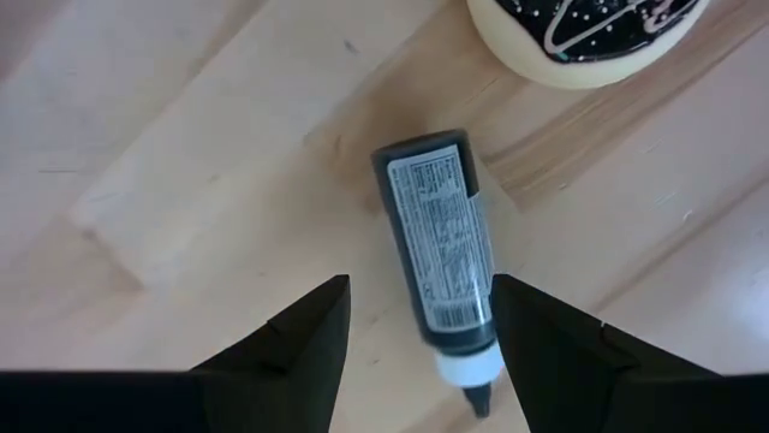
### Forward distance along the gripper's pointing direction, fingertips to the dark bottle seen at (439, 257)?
Approximately 23 millimetres.

